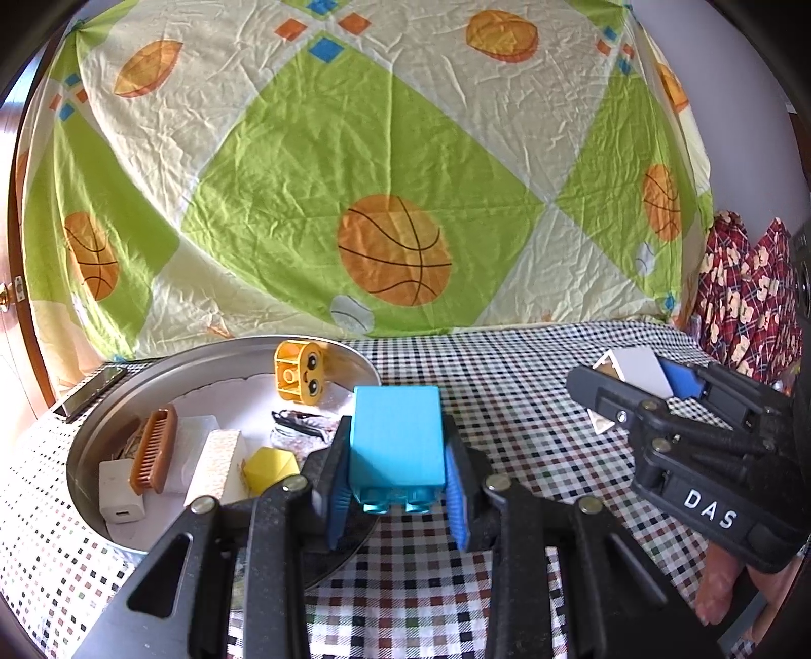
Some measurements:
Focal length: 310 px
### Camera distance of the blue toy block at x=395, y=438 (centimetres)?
Estimated at 10.0 centimetres.

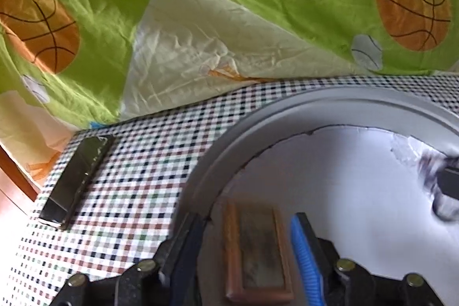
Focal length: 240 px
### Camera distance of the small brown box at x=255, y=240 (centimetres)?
Estimated at 17.3 centimetres.

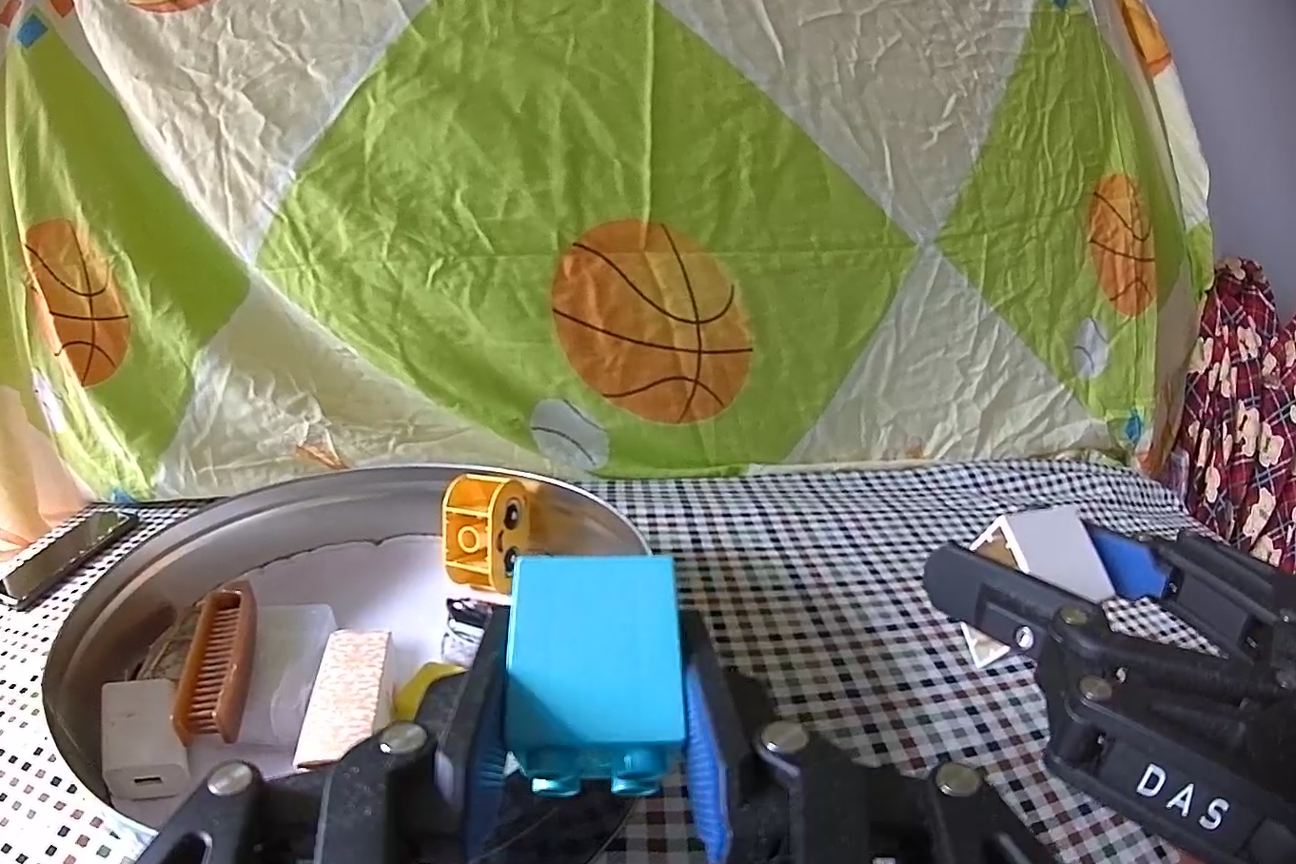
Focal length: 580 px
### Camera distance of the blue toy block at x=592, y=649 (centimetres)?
Estimated at 10.1 centimetres.

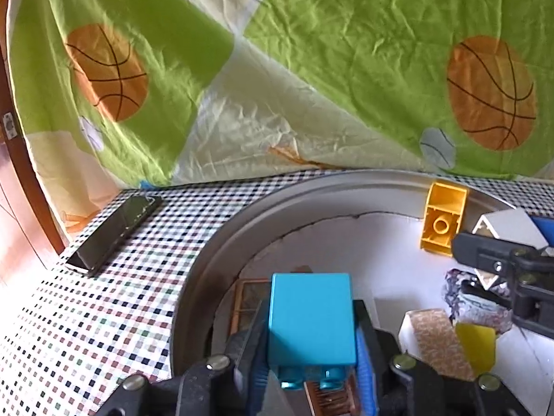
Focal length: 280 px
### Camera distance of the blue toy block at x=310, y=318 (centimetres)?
Estimated at 10.0 centimetres.

